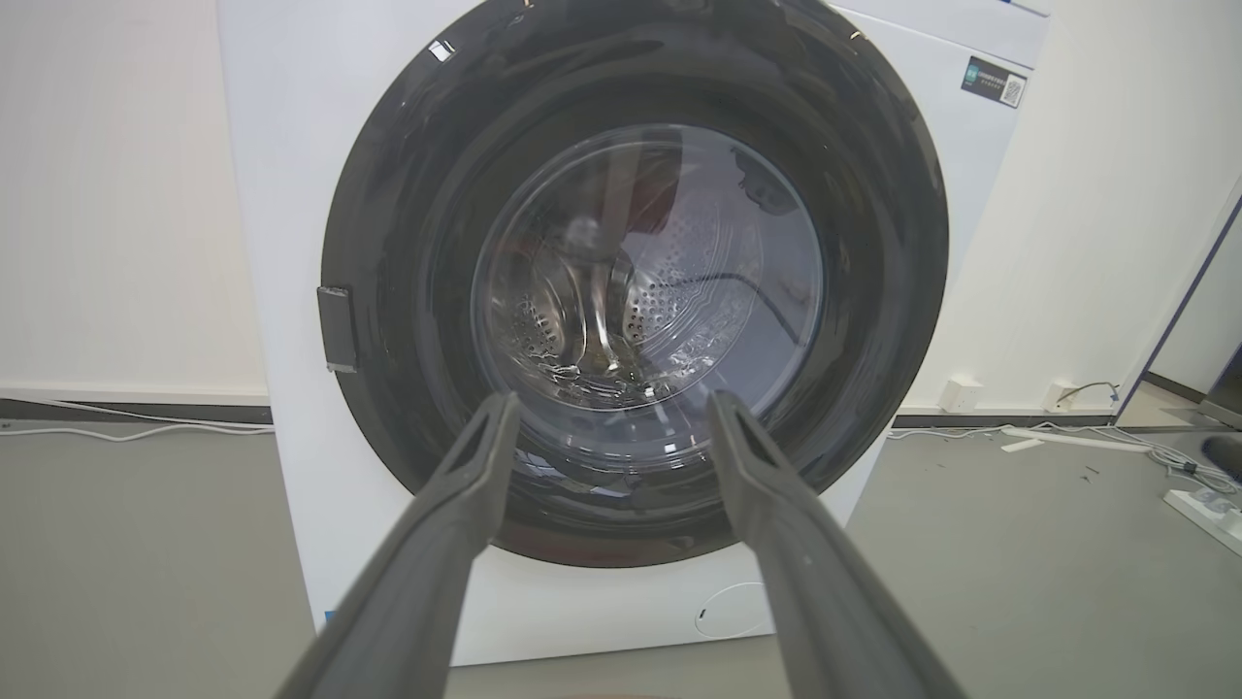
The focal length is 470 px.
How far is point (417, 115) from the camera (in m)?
0.28
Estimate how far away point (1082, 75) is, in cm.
81.9
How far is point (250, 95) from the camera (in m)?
0.28
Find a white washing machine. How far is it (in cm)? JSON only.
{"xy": [609, 207], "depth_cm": 36.3}
